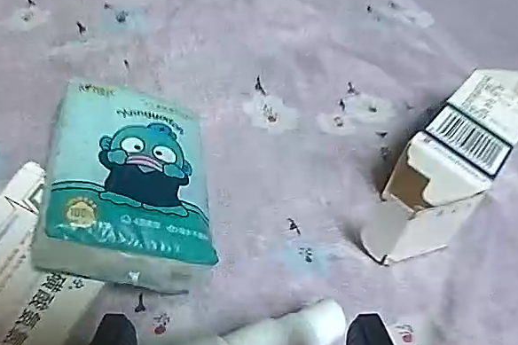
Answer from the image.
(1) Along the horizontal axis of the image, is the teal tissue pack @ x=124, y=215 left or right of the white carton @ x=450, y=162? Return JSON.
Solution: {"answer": "left"}
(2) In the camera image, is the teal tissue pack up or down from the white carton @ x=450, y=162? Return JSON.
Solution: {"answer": "down"}
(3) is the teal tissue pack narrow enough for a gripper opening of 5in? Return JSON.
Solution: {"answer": true}
